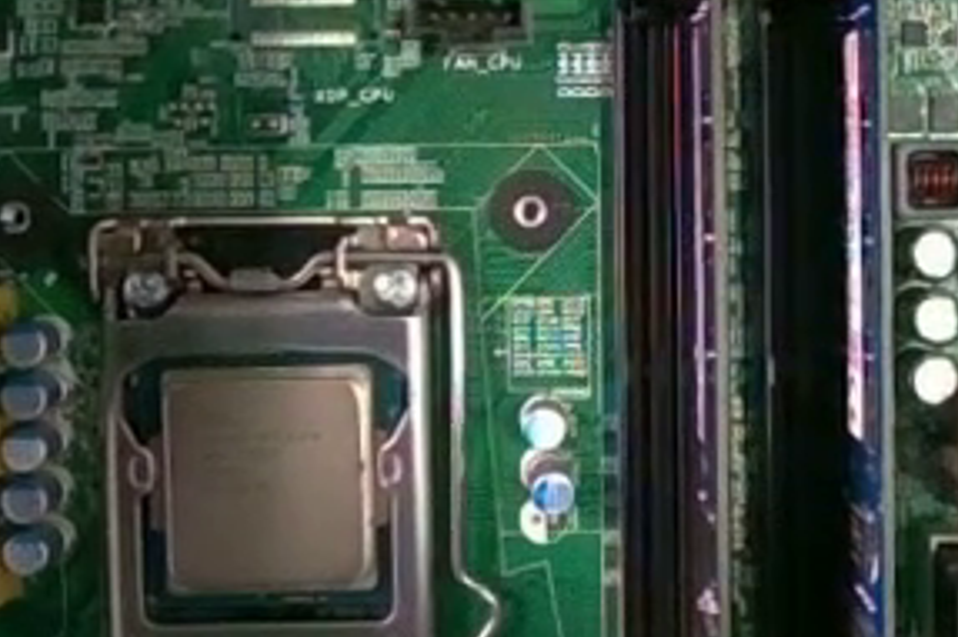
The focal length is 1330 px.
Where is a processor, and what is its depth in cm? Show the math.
Location: (265, 478)
Opposite edges: (270, 365), (270, 595)
Span in pixels = 595 - 365 = 230 px
True span ≈ 3.3 cm
Depth = focal length * true span / span in pixels = 1330 * 3.3 / 230 = 19.1 cm
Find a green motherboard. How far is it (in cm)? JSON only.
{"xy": [258, 11], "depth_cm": 19.3}
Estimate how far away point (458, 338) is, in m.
0.190
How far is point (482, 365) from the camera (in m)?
0.195
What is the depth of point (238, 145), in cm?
19.3
